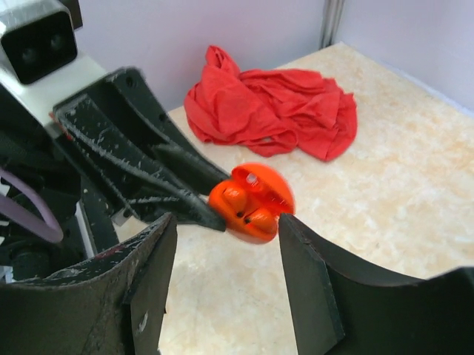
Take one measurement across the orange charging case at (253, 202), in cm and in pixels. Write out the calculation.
Physical size ≈ 4.5 cm
Edge pixels: (229, 227), (280, 176)
Size in the image = √((280 - 229)² + (227 - 176)²) = 72 px
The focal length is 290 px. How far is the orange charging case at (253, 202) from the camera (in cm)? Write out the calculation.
Distance from the camera = focal length × physical size / size in the image = 290 × 4.5 / 72 = 18.1 cm
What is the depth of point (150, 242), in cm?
10.3
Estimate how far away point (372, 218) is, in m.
0.462
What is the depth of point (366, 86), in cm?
66.4
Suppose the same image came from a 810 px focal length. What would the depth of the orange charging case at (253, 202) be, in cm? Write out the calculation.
Distance from the camera = focal length × physical size / size in the image = 810 × 4.5 / 72 = 50.6 cm
